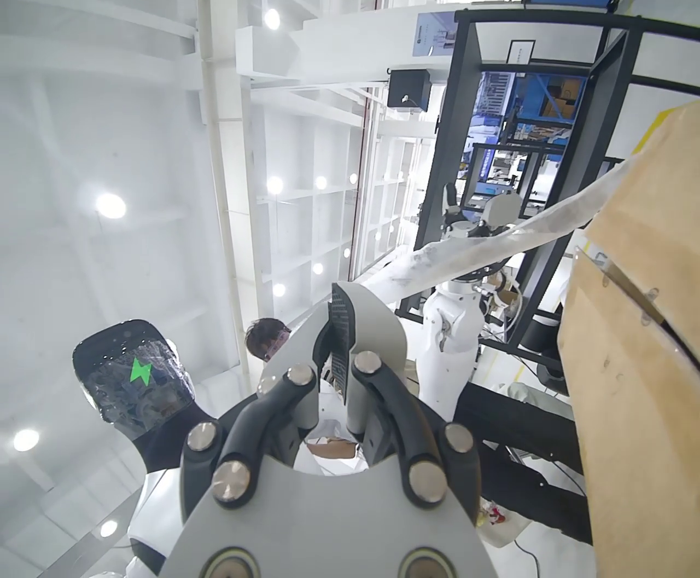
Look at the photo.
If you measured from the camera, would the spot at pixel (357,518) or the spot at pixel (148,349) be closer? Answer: the spot at pixel (357,518)
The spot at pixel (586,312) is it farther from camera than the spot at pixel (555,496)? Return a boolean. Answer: false
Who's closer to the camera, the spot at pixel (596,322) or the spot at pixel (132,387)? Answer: the spot at pixel (596,322)
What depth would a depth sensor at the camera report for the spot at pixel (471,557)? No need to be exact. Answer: 5 cm
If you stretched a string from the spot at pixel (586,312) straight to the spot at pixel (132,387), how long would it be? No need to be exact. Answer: 63 cm
